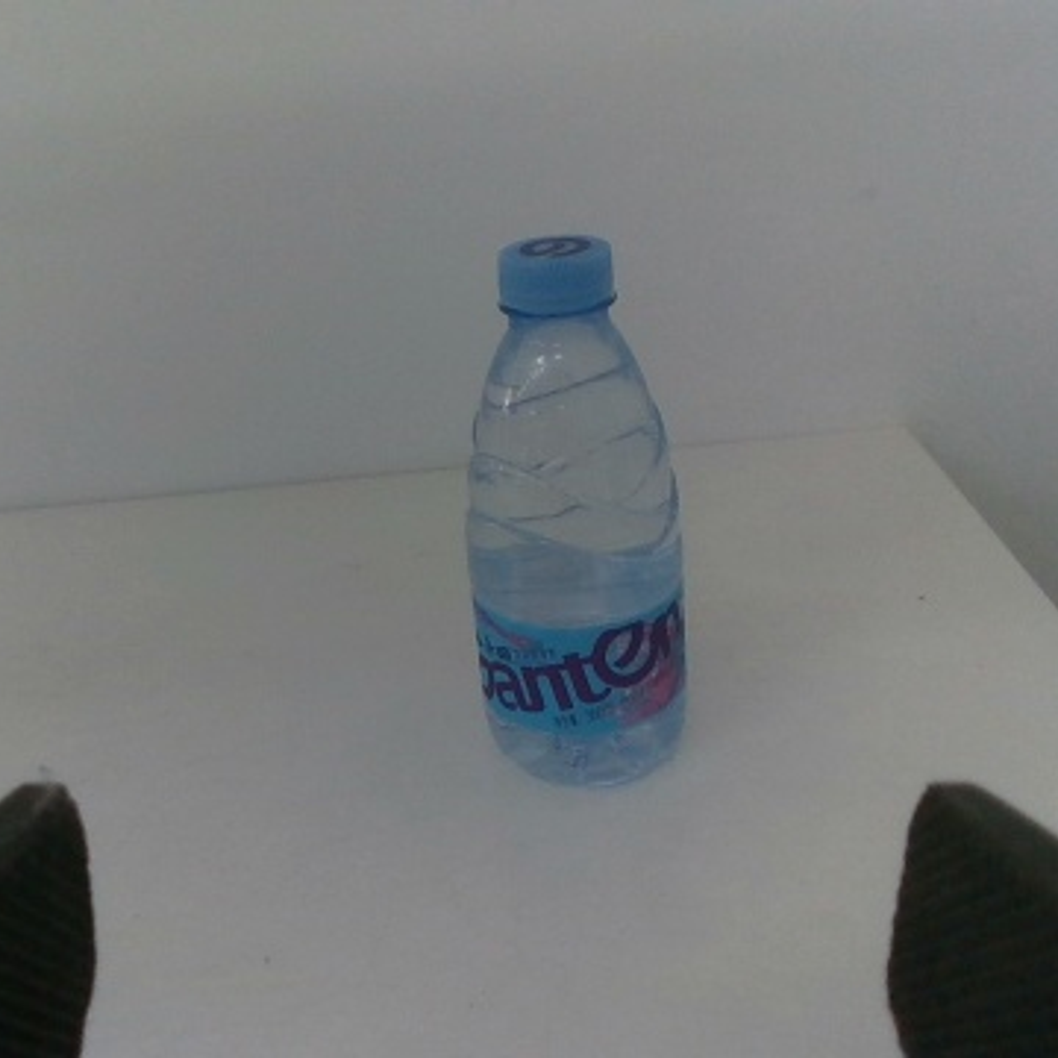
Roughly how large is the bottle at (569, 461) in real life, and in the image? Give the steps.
Physical size ≈ 16.3 cm
Edge pixels: (560, 236), (584, 782)
Size in the image = √((584 - 560)² + (782 - 236)²) = 547 px
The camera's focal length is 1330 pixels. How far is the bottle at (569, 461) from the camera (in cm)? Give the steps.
Distance from the camera = focal length · physical size / size in the image = 1330 · 16.3 / 547 = 39.6 cm
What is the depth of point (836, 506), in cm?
56.9
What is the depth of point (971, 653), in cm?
46.2
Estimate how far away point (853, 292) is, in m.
0.604
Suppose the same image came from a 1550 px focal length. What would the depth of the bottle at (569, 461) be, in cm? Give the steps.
Distance from the camera = focal length · physical size / size in the image = 1550 · 16.3 / 547 = 46.2 cm
